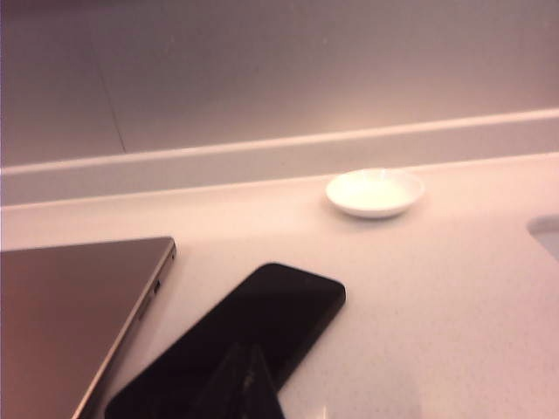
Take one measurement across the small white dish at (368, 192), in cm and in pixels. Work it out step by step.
Real size ~ 9.9 cm
Opposite edges: (327, 193), (423, 193)
Size in the image = 423 - 327 = 96 px
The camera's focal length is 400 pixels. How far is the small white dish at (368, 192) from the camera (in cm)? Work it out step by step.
Distance = focal length * real size / size in the image = 400 * 9.9 / 96 = 41.2 cm
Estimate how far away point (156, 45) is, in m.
0.470
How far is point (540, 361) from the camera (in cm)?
23.4
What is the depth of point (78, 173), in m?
0.533
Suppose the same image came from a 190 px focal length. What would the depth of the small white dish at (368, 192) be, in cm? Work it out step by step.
Distance = focal length * real size / size in the image = 190 * 9.9 / 96 = 19.6 cm
